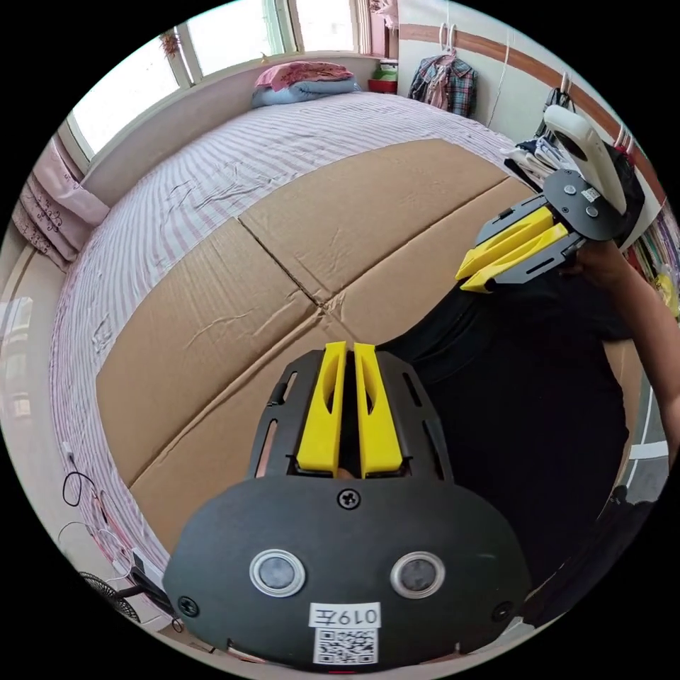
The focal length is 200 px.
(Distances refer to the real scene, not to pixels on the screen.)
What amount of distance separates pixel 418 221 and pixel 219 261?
1.197 ft

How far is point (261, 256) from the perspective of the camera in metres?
0.294

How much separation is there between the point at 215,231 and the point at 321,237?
239mm

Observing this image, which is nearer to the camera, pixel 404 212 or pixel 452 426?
pixel 452 426

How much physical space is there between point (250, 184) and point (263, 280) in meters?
0.409

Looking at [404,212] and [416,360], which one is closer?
[416,360]

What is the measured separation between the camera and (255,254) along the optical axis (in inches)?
11.69

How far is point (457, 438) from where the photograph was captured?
204 millimetres

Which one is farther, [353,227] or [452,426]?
[353,227]

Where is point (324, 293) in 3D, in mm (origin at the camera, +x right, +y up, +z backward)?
(-25, 72, -273)

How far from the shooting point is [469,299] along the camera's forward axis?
0.249m

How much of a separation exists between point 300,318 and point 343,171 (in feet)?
1.213

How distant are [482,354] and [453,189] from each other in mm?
387

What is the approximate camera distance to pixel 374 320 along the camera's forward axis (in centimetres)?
25.7

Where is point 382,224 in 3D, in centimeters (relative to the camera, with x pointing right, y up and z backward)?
(6.8, 20.4, -30.0)

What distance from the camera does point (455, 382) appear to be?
8.69 inches

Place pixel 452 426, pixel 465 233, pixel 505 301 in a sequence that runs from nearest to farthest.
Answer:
pixel 452 426, pixel 505 301, pixel 465 233

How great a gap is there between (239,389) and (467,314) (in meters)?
0.330

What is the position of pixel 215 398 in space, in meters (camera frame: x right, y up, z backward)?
(-0.179, -0.075, -0.244)

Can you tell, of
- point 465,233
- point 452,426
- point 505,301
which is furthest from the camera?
point 465,233

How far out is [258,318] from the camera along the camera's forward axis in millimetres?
268

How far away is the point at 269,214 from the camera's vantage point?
0.322 metres

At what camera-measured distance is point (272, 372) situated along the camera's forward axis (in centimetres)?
24.9
